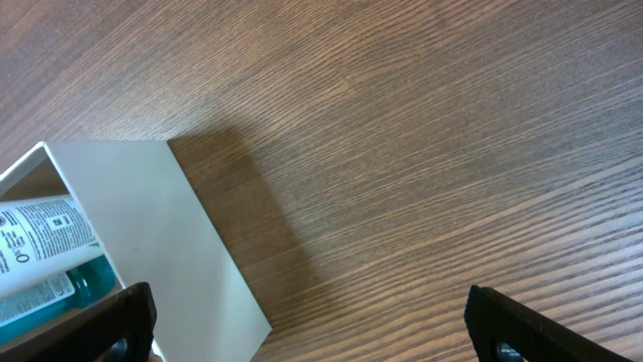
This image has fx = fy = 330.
The gap from the gripper tips to the bottle at (74, 290) is around 27 centimeters.
